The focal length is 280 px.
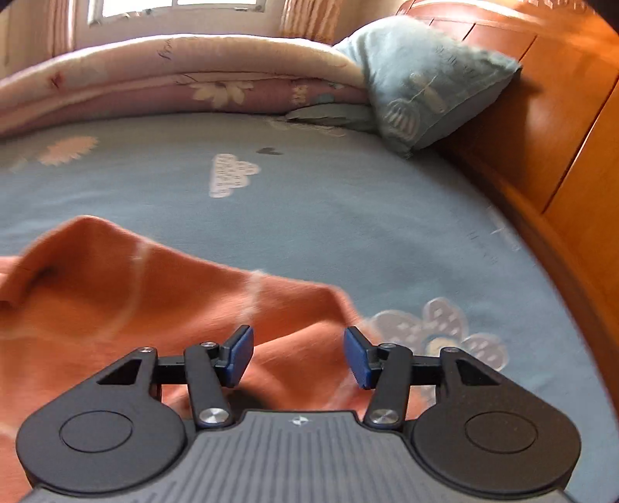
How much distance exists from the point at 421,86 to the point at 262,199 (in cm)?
45.9

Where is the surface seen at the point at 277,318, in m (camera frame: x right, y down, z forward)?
(-0.016, 0.037, 0.200)

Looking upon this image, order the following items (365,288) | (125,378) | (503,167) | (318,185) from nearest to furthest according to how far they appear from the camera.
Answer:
1. (125,378)
2. (365,288)
3. (318,185)
4. (503,167)

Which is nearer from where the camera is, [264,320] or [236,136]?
[264,320]

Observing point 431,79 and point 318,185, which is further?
point 431,79

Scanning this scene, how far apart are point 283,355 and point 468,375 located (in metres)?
0.118

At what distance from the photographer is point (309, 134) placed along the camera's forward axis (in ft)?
1.915

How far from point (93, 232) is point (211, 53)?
57.8 cm

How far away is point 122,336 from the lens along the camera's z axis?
0.166 meters

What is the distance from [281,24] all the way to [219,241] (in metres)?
2.048

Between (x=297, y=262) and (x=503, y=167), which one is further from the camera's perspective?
(x=503, y=167)

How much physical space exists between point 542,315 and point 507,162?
13.54 inches

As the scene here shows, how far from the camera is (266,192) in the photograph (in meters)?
0.375

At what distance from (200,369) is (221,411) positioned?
23 millimetres

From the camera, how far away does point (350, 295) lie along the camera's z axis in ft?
0.908

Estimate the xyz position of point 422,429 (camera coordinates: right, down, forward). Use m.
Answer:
(0.027, 0.035, 0.051)

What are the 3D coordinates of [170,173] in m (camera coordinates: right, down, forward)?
(-0.189, -0.137, 0.378)

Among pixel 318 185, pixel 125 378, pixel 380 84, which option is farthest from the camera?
pixel 380 84

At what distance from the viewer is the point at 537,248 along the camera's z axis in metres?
0.392

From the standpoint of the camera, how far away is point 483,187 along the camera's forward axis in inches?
20.62

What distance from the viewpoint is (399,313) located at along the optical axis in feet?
0.890

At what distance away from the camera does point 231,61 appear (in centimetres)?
55.2

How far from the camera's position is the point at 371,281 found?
29.5cm
